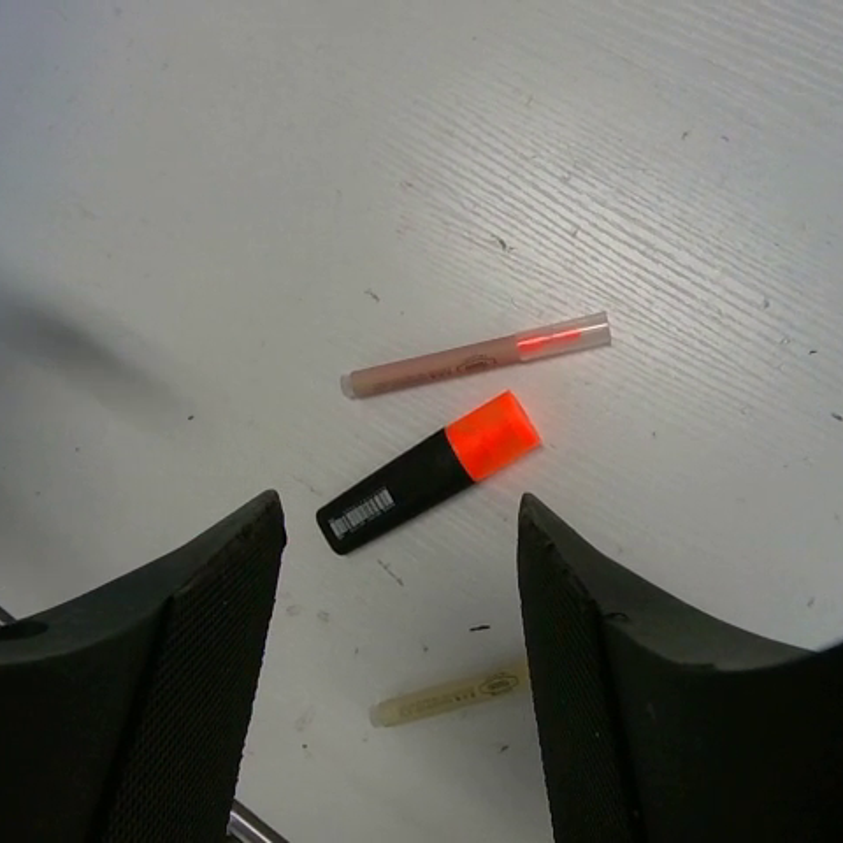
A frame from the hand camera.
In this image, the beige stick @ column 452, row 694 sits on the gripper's right.
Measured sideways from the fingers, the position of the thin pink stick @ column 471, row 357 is 2.4 cm to the right.
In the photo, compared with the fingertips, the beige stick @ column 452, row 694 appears lower.
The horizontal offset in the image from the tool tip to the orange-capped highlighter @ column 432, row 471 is 0.8 cm to the right.
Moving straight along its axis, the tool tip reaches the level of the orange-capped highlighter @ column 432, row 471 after 9.0 cm.
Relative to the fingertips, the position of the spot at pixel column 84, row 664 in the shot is lower.
